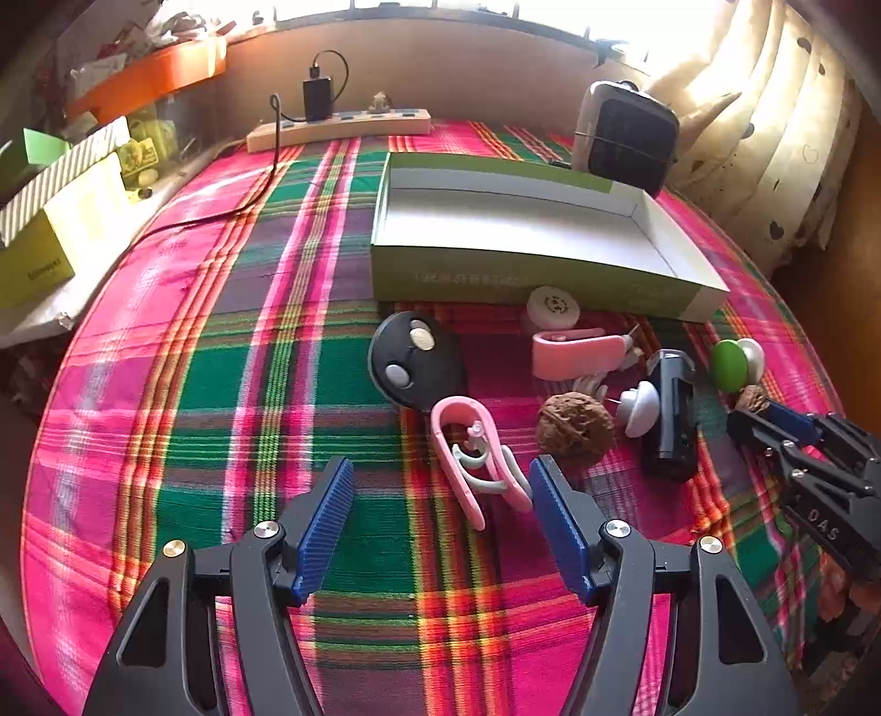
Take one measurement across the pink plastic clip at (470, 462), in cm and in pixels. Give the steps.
True size ≈ 2.3 cm
Endpoints: (446, 475), (503, 445)
Apparent size = sqrt((503 - 446)^2 + (475 - 445)^2) = 64 px
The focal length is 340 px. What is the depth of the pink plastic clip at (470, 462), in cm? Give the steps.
Depth = focal length * true size / apparent size = 340 * 2.3 / 64 = 12.2 cm
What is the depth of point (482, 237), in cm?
21.8
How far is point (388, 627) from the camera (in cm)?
9.2
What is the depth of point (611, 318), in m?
0.186
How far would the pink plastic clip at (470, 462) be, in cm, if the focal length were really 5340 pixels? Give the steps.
Depth = focal length * true size / apparent size = 5340 * 2.3 / 64 = 191.9 cm
